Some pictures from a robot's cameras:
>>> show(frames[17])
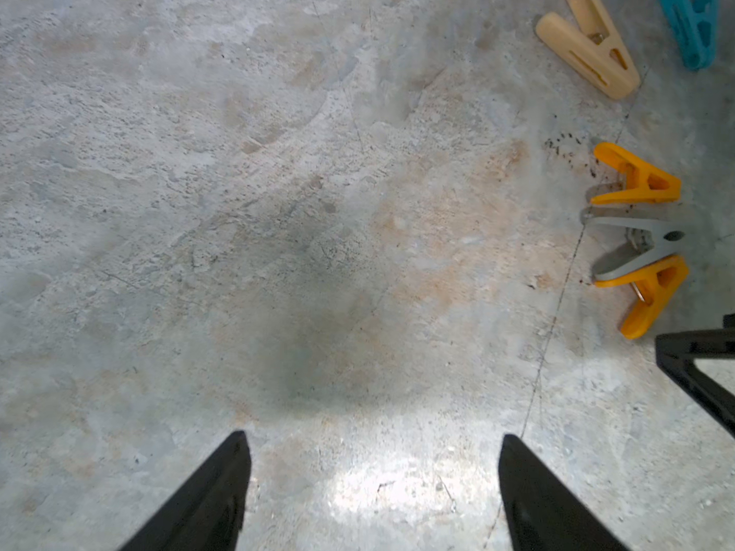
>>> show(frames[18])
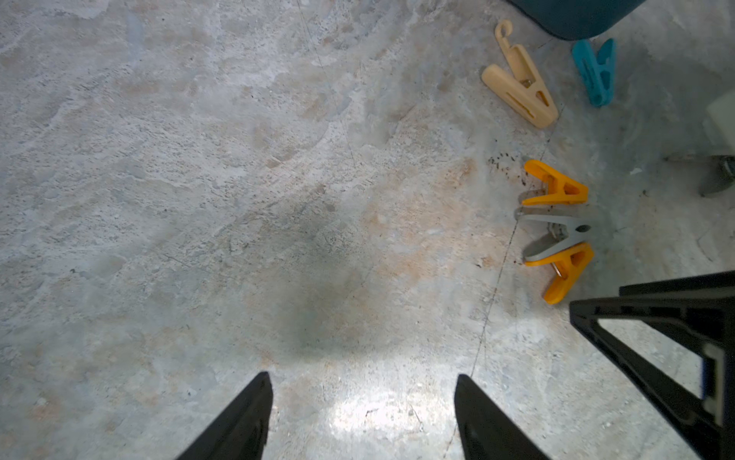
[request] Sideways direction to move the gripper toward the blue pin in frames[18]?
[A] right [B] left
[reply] [A]
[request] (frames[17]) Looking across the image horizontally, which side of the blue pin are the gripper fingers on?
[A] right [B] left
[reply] [B]
